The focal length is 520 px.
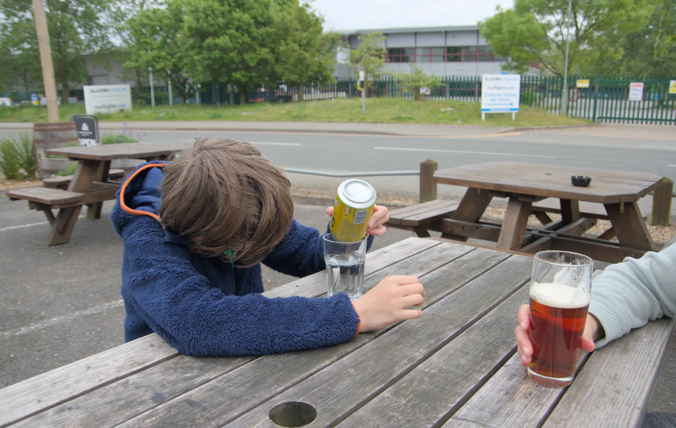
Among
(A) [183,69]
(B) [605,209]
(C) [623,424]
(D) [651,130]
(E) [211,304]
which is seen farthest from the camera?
(A) [183,69]

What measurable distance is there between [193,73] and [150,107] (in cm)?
341

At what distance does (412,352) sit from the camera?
1289 millimetres

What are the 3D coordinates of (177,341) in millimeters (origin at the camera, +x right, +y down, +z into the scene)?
(-395, 313, 1279)

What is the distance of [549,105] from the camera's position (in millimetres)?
24328

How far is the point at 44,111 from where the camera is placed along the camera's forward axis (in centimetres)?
2950

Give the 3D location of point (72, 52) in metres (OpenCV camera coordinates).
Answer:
(-15.96, -9.70, 31.23)

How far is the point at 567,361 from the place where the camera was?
111 cm

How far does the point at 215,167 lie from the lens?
4.42 ft

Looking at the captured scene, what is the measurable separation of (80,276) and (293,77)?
25464 millimetres

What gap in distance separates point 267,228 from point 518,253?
7.06 ft

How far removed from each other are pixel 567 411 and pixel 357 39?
48.3 m

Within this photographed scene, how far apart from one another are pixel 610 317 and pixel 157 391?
112cm

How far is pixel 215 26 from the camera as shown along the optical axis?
27109 mm

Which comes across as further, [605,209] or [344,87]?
[344,87]

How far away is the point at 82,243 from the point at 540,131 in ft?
50.6

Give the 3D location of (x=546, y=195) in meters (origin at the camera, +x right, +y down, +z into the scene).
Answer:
(1.37, -0.12, 3.42)

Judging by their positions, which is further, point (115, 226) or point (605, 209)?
point (605, 209)

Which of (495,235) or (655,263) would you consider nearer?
(655,263)

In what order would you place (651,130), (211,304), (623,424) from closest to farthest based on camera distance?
1. (623,424)
2. (211,304)
3. (651,130)

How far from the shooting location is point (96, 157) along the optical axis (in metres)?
5.08

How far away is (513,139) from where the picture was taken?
14750 mm

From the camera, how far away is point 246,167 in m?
1.38
